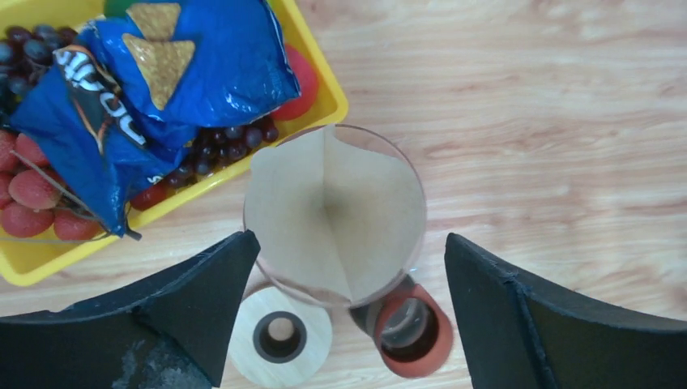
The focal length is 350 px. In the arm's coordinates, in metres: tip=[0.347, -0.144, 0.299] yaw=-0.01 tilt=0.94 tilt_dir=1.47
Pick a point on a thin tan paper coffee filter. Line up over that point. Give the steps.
Thin tan paper coffee filter: at (361, 212)
Spot straight below the gripper: (315, 221)
Error right in the picture ≈ 0.023 m
Error up in the picture ≈ 0.011 m
Picture right, in the arm's axes = (cos(yaw), sin(yaw)) = (cos(-0.01), sin(-0.01)) = (1.000, -0.010)
Picture up, in the arm's axes = (-sin(yaw), cos(yaw)) = (0.010, 1.000)
Move = error right × picture right + error up × picture up = 0.023 × (1.000, -0.010) + 0.011 × (0.010, 1.000) = (0.023, 0.011) m
Target = tip + move = (0.347, -0.144) + (0.023, 0.011) = (0.370, -0.133) m
Length of the move = √(0.023² + 0.011²) = 0.025 m
Lined up to begin with (within 0.02 m)? 0.025 ≥ 0.02, so no
